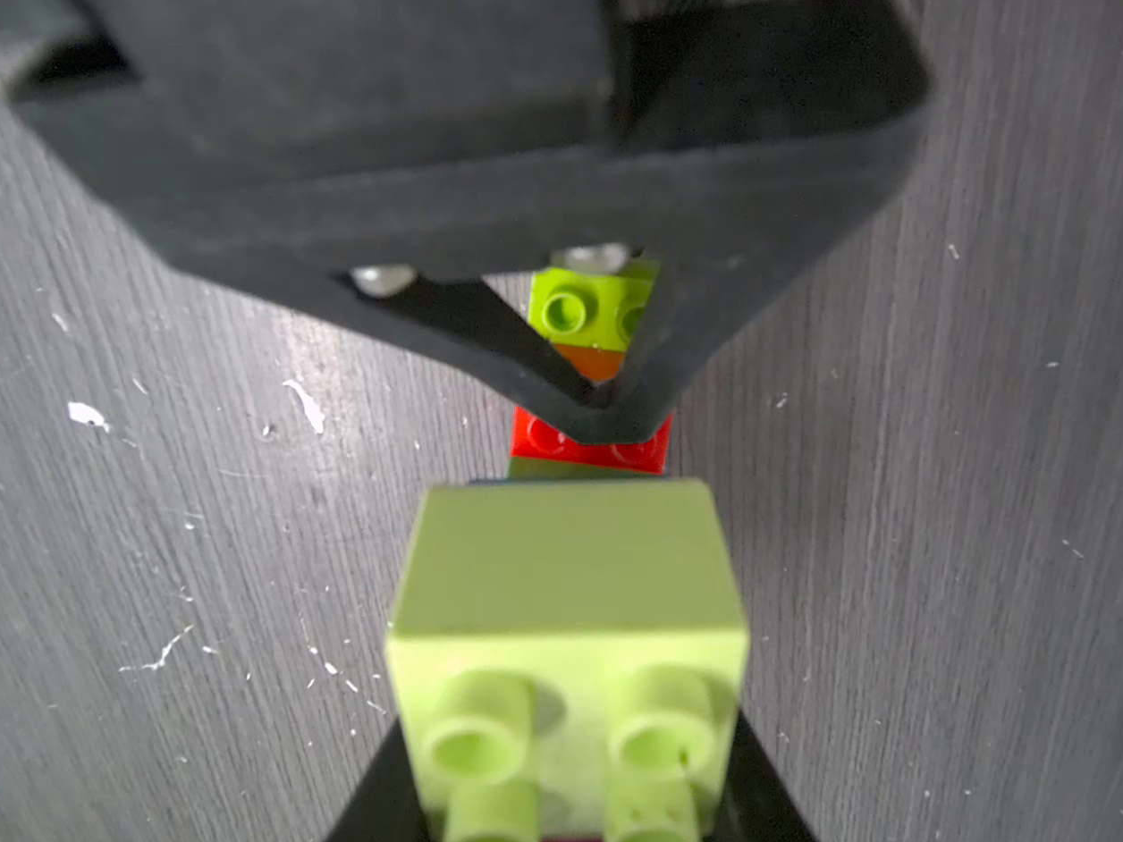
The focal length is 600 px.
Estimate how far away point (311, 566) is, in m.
0.179
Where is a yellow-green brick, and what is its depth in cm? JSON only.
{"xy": [568, 643], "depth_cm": 5.3}
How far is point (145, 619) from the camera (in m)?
0.187
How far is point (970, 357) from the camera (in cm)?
15.7
